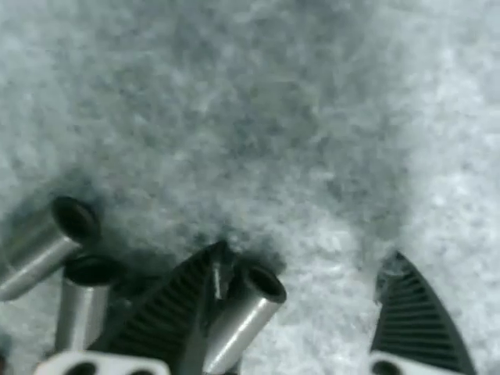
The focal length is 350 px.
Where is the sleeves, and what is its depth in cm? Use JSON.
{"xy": [39, 243], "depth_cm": 9.8}
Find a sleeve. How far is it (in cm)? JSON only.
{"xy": [238, 316], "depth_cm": 10.7}
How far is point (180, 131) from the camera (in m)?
0.10
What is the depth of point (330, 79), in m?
0.10
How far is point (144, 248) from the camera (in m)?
0.11
